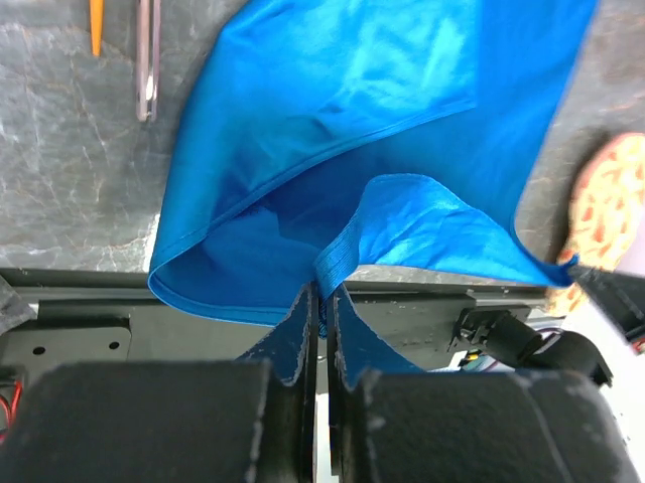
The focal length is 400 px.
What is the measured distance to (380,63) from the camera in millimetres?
289

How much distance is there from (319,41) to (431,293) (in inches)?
12.64

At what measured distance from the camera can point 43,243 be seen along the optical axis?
21.7 centimetres

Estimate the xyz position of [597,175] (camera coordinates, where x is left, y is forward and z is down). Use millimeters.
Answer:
(-354, 514, -89)

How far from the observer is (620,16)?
1.443ft

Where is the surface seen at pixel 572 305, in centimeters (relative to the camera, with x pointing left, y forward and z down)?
(-41.2, 65.8, 10.5)

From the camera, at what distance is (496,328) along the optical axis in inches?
22.29

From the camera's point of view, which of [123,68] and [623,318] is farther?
[623,318]

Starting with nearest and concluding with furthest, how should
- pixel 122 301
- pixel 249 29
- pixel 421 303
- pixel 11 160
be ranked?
pixel 11 160 < pixel 249 29 < pixel 122 301 < pixel 421 303

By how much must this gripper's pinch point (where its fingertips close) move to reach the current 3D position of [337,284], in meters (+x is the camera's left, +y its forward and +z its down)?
(-0.005, -0.014, -0.005)

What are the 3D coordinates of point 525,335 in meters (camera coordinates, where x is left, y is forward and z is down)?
(-0.273, 0.542, 0.128)

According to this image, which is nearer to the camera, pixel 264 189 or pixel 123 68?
pixel 123 68

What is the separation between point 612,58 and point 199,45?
1.632 feet

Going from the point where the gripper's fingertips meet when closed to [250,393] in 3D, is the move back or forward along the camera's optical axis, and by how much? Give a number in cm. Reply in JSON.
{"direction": "back", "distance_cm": 11.7}

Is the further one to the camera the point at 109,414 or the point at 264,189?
the point at 264,189

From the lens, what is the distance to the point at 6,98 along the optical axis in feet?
0.600

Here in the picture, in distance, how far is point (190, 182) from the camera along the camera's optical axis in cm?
22.0

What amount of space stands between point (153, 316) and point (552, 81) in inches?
17.56

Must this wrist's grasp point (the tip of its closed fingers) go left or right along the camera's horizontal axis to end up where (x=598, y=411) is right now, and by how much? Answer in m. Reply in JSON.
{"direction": "right", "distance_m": 0.023}

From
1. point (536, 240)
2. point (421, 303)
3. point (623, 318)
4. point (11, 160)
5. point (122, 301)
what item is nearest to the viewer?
point (11, 160)

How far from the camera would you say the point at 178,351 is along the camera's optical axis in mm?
297

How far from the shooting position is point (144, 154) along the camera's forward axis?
227 millimetres

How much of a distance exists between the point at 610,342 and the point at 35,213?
2.896 feet

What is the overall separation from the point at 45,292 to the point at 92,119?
0.107m

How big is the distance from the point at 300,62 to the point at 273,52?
0.020m

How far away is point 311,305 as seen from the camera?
0.396ft

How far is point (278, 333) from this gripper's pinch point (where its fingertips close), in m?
0.054
